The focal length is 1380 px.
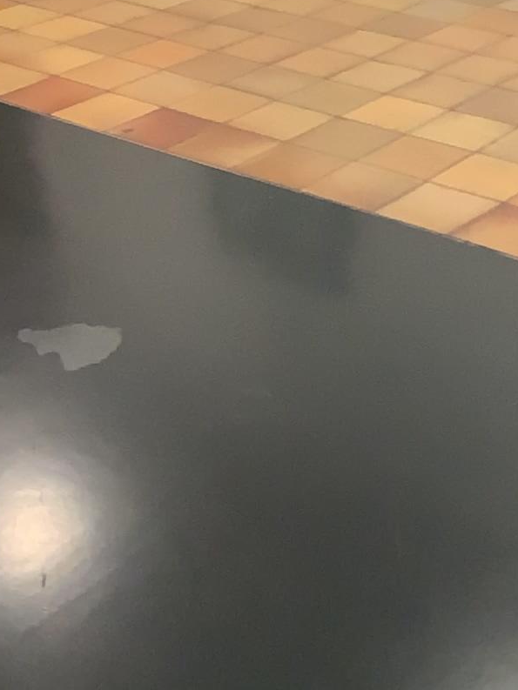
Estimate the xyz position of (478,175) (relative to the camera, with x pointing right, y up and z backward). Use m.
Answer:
(0.59, 0.45, -3.68)

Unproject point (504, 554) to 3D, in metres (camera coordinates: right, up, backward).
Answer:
(0.41, -0.35, -2.33)

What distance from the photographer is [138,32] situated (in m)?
4.88

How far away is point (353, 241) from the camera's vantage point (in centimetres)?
338

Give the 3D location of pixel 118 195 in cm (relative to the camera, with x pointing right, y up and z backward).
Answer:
(-37, 40, -368)

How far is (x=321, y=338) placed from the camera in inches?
118

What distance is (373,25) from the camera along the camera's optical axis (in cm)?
486

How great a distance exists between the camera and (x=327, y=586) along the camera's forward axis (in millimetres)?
2289

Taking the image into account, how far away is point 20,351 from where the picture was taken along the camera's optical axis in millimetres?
2993

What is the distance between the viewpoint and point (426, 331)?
9.80 ft

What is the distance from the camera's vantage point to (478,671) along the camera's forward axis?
2.10 m

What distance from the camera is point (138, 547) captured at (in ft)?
7.88
